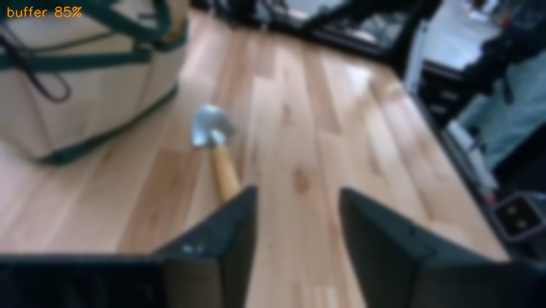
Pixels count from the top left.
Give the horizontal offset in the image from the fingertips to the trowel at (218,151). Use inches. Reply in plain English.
My estimate is 2.7 inches left.
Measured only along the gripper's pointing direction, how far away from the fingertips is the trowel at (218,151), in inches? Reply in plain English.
6.6 inches in the pointing direction.
